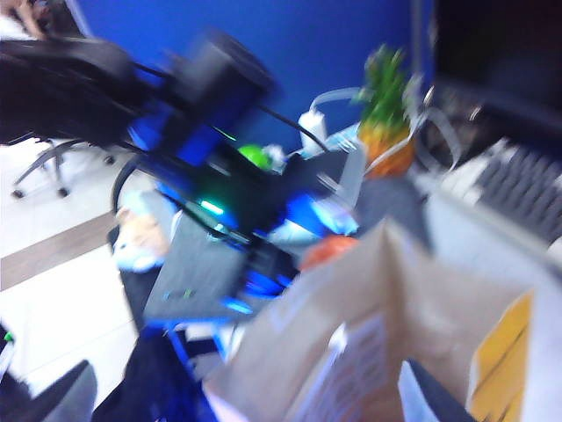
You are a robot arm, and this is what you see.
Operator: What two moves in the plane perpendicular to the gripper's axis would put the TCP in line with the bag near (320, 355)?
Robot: right 0.029 meters, down 0.136 meters
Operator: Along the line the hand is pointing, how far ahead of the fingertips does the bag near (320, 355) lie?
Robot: 0.111 meters
